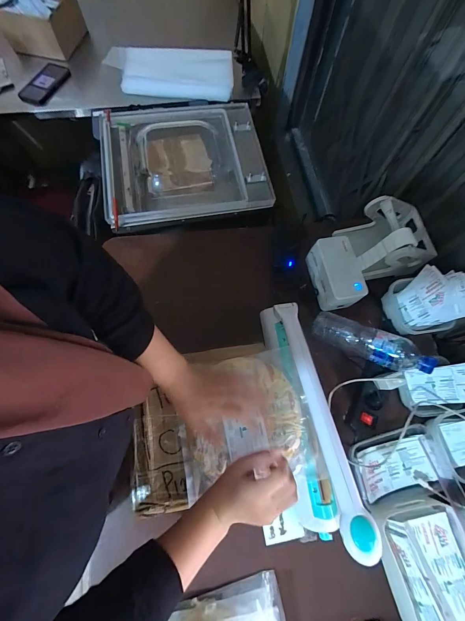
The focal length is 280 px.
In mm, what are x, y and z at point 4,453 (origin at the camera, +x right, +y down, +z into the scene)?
(-150, 94, 184)

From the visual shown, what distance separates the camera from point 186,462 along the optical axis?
47.4 centimetres

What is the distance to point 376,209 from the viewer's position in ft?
2.032

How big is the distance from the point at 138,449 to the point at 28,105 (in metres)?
1.073

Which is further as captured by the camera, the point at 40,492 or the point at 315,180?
the point at 315,180

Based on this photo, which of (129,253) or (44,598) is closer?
(44,598)

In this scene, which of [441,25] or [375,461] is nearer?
[375,461]

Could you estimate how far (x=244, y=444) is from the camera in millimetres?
466

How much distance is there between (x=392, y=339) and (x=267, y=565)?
0.473 m

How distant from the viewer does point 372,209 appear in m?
0.618

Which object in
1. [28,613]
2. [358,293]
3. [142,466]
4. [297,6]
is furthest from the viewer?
[297,6]

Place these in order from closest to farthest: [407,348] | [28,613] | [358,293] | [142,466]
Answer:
1. [28,613]
2. [142,466]
3. [407,348]
4. [358,293]

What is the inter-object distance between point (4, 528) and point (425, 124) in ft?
3.420

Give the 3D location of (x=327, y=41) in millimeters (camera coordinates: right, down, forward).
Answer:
(324, -914, 949)

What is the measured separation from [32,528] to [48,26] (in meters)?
1.348

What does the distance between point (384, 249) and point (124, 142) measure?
2.294 ft

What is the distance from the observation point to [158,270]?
747mm

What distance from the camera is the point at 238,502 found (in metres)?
0.355

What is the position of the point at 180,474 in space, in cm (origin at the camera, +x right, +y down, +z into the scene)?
(-8.7, 27.4, 46.7)

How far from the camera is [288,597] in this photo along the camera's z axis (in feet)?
1.658

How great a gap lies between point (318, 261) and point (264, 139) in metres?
0.823

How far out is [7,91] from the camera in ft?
2.930

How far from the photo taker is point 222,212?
2.287 feet
